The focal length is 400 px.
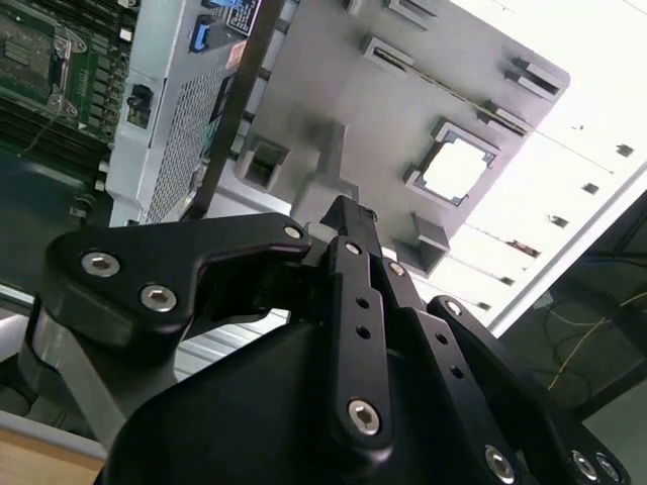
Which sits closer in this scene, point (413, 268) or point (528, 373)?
point (528, 373)

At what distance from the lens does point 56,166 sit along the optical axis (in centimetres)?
36.6

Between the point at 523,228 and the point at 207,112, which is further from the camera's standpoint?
the point at 523,228

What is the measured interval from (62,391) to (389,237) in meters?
0.343

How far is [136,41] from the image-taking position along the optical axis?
16.8cm

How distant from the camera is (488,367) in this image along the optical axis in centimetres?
9.9

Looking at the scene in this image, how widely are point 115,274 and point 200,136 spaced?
9.77 inches

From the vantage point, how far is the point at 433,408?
76mm

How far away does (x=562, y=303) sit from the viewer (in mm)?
1425

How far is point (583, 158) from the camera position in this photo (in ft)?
1.154

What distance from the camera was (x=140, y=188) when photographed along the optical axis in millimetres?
206

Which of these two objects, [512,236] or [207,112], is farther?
[512,236]

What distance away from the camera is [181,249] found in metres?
0.085

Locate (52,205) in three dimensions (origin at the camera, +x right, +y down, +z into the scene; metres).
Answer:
(-0.231, -0.030, 0.339)

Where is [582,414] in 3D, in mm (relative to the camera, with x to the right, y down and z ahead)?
(1134, 759, 1720)

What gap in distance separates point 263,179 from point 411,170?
0.429ft

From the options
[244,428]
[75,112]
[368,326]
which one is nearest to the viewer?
[244,428]

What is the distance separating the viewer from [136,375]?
0.222ft

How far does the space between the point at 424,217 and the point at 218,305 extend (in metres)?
0.310

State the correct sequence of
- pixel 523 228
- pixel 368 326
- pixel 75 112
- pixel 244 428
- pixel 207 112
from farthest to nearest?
pixel 523 228
pixel 75 112
pixel 207 112
pixel 368 326
pixel 244 428

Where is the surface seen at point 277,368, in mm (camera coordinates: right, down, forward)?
(-8, 24, 74)

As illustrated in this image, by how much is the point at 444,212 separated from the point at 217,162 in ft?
0.704

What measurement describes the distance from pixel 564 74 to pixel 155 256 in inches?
13.47
